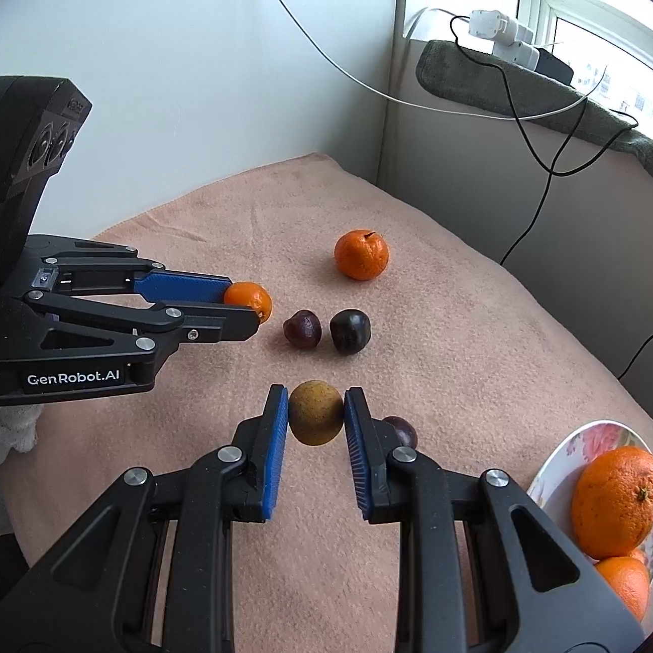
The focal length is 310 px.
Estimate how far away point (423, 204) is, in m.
0.441
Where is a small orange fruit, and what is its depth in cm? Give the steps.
Position in the image: (361, 250)
Opposite edges: (334, 255), (389, 255)
Size in the image = 389 - 334 = 55 px
True size ≈ 4.1 cm
Distance from the camera = focal length × true size / size in the image = 310 × 4.1 / 55 = 23.1 cm
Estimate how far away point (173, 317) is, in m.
0.116
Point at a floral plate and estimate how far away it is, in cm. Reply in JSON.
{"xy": [551, 488], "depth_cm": 11.4}
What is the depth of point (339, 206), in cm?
30.1
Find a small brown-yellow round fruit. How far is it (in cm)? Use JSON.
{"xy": [314, 402], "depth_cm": 11.9}
